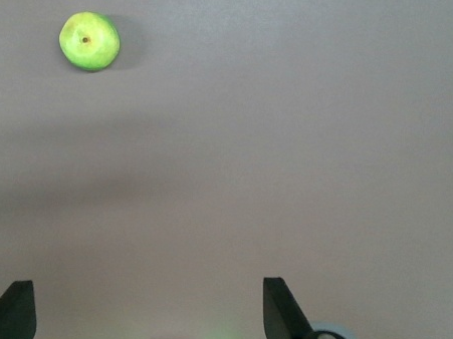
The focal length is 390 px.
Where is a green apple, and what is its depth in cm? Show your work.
Pixel: (88, 37)
Edges: (63, 27), (117, 54)
Span in pixels = sqrt((117 - 63)^2 + (54 - 27)^2) = 60 px
Actual span: about 8.0 cm
Distance from the camera = focal length * actual span / span in pixels = 390 * 8.0 / 60 = 52.0 cm
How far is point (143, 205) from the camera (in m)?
0.65
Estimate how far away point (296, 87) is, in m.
0.61
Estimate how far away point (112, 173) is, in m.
0.64
